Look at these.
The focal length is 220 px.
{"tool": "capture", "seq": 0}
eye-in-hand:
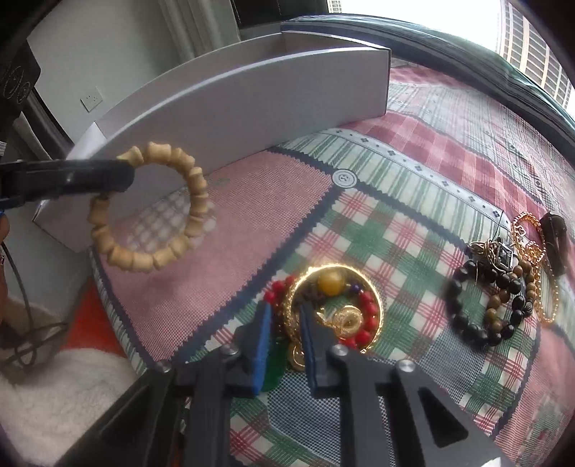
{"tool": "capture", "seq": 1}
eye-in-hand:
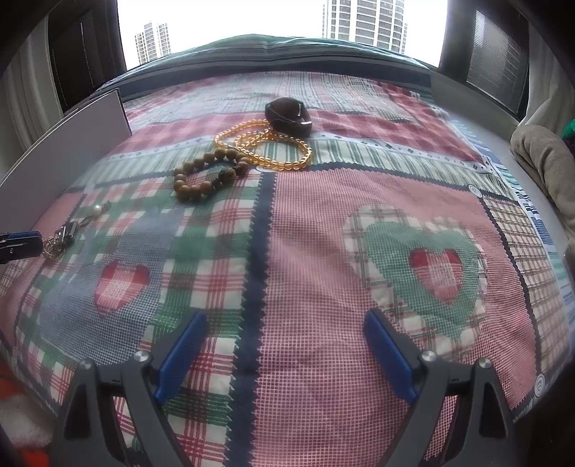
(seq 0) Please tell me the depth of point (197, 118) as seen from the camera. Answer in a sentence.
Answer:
Seen from the camera, point (197, 118) lies at a depth of 17.1 cm.
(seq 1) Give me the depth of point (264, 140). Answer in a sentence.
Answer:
In camera coordinates, point (264, 140) has a depth of 22.5 cm.
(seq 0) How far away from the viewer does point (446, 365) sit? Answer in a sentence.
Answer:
The distance between the lens and point (446, 365) is 10.3 cm.
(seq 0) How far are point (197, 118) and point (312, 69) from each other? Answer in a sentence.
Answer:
The segment joining point (197, 118) and point (312, 69) has a length of 12.1 cm.
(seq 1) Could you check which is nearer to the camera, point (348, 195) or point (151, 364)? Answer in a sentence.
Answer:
Of point (348, 195) and point (151, 364), nearest the camera position is point (151, 364).
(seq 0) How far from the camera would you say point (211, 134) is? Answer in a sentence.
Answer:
Relative to the camera, point (211, 134) sits at a depth of 19.1 cm.
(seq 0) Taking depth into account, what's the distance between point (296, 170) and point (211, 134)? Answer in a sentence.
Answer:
In the real scene, point (296, 170) and point (211, 134) are separated by 9.4 cm, point to point.
